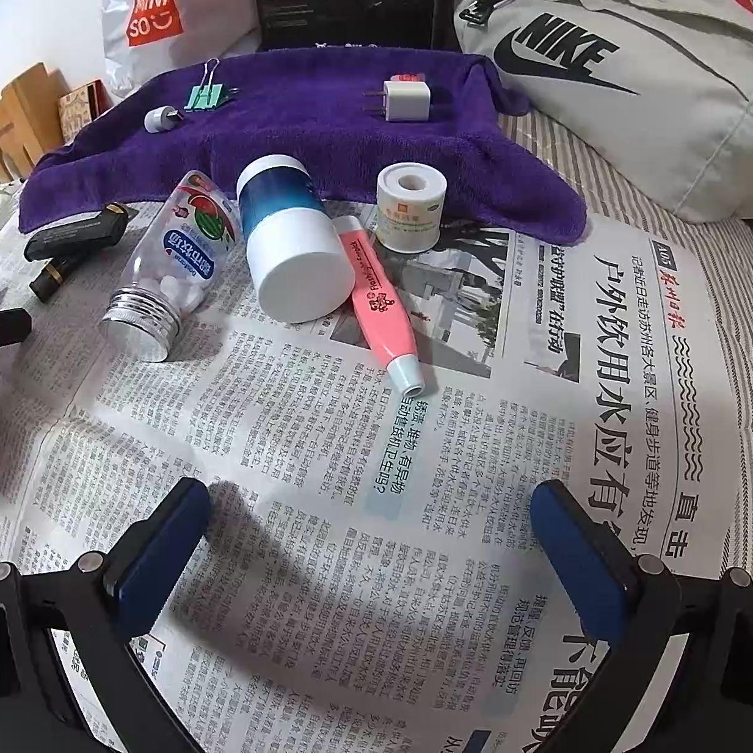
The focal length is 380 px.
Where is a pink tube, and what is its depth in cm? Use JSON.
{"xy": [378, 300], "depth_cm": 13.0}
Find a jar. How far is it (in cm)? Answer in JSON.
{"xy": [290, 234], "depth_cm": 11.7}
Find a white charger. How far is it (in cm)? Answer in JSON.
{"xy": [406, 100], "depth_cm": 19.7}
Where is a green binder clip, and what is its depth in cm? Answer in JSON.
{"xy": [204, 97], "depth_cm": 24.2}
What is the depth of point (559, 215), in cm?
14.9
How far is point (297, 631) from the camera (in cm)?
8.6
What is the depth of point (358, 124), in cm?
21.3
